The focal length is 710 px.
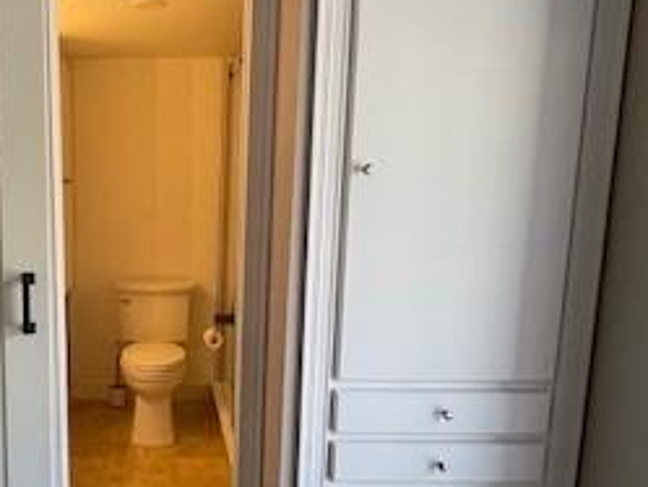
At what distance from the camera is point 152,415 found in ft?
10.9

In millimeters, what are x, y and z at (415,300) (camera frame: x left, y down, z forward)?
(-210, 148, 1913)

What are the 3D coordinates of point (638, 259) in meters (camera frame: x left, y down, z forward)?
(-0.72, 0.04, 1.92)

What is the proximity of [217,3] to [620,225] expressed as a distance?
1.72m

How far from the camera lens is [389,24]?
5.90 ft

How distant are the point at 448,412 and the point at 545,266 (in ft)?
1.46

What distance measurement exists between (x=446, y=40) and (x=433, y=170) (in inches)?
12.1

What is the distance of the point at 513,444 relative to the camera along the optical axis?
2.05 metres

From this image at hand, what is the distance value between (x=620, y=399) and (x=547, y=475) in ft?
0.95

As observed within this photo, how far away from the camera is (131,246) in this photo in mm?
3854

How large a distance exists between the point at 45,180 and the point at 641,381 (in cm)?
160

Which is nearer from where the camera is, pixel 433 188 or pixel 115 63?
pixel 433 188

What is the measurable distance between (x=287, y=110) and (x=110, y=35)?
5.51 feet

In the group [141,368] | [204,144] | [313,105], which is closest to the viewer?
[313,105]

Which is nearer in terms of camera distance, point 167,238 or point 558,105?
point 558,105

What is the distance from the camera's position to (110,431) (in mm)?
3457

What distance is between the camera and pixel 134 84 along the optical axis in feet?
12.3

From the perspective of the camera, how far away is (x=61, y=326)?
6.67ft

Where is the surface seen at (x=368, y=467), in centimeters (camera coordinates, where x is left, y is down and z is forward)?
(-10, 60, 196)

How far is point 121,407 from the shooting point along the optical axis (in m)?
3.80

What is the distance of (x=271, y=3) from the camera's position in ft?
6.73

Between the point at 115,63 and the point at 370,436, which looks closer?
the point at 370,436

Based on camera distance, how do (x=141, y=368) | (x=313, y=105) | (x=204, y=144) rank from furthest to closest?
(x=204, y=144) → (x=141, y=368) → (x=313, y=105)
